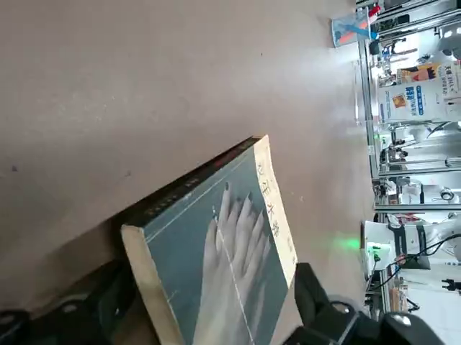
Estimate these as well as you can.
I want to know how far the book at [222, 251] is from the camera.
19.0 cm
